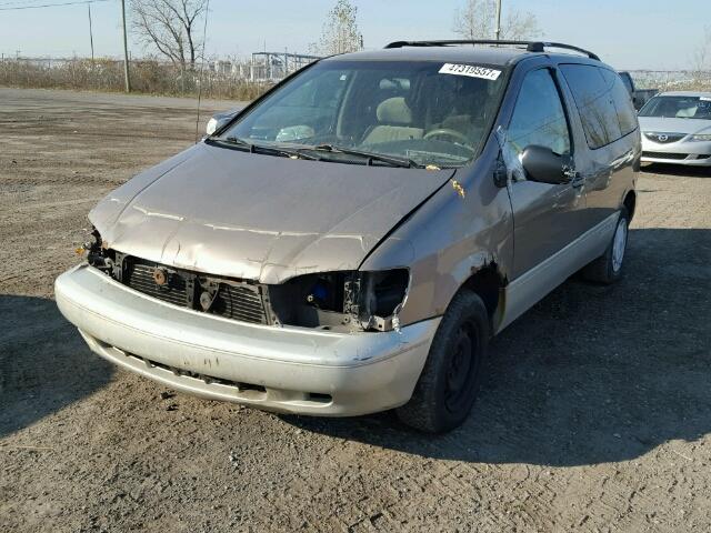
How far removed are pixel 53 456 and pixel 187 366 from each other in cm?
81

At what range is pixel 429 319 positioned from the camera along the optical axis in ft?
9.92

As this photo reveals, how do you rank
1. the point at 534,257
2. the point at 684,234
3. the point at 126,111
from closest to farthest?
1. the point at 534,257
2. the point at 684,234
3. the point at 126,111

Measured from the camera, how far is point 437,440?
3416 mm

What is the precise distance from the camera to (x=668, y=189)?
37.4 feet

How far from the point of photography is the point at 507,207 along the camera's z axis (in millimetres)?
3631

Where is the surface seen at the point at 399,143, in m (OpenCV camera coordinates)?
(0.24, -0.68, 3.87)

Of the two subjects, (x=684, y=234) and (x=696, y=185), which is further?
(x=696, y=185)

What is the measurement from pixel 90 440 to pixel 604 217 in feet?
13.2

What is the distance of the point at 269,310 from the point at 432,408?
90 centimetres

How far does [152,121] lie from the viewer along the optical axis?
21.4m

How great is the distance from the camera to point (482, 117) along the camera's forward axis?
3.82 meters

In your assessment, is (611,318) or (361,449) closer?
(361,449)

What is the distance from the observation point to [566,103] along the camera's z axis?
4.64 m

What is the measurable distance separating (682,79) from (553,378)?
52.8m

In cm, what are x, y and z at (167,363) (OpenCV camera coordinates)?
(-80, 41, 297)

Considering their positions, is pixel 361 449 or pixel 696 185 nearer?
pixel 361 449

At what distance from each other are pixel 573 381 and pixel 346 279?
1.93m

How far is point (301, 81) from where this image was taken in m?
4.72

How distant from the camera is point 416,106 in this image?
4.07m

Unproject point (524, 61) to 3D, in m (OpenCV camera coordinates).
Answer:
(1.04, -1.25, 4.27)

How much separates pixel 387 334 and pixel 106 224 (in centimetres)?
153

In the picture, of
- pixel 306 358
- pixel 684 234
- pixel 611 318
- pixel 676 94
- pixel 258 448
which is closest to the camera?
pixel 306 358
